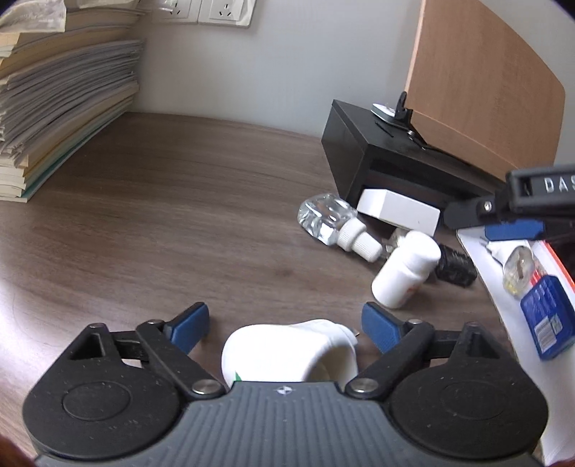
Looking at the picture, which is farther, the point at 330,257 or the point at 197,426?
the point at 330,257

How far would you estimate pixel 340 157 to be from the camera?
310mm

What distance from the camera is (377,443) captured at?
0.040 metres

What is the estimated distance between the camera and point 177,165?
0.271 meters

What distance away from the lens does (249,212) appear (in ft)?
0.780

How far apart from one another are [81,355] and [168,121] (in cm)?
39.0

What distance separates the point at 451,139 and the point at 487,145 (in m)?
0.088

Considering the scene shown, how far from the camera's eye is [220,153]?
311 mm

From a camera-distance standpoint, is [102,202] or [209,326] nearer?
[209,326]

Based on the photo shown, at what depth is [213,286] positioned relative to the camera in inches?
6.83

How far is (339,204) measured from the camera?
0.228 meters

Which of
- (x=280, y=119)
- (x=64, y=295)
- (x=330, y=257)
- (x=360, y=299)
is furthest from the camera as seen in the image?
(x=280, y=119)

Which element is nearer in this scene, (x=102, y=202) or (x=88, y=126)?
(x=102, y=202)

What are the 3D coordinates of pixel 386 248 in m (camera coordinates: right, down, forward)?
(0.090, 0.002, 0.227)

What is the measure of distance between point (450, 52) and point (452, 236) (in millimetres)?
251

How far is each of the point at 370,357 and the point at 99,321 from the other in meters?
0.174

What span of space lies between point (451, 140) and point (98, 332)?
38.6cm

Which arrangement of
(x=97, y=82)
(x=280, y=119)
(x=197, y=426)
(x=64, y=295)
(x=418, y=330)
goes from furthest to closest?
(x=280, y=119), (x=97, y=82), (x=64, y=295), (x=418, y=330), (x=197, y=426)

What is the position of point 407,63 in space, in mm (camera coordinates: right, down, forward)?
(206, -308, 341)

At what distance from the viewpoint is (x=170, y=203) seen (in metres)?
0.223

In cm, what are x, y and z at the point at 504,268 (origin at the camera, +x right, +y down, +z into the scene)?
(28.3, 3.0, 26.1)

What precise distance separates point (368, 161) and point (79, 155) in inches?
13.58

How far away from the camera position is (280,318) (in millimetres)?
168
